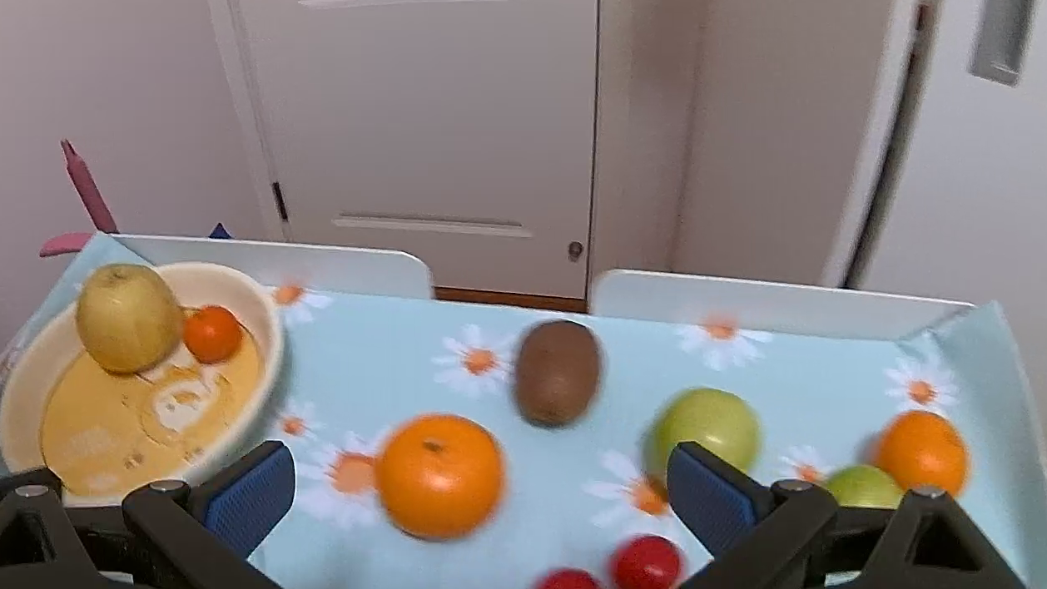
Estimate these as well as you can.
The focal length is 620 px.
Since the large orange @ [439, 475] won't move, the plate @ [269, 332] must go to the right in the image to meet it.
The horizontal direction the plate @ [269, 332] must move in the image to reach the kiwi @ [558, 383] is right.
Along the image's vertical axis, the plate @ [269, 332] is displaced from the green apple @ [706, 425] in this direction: up.
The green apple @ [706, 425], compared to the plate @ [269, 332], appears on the right side in the image.
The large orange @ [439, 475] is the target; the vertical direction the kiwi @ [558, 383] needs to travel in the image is down.
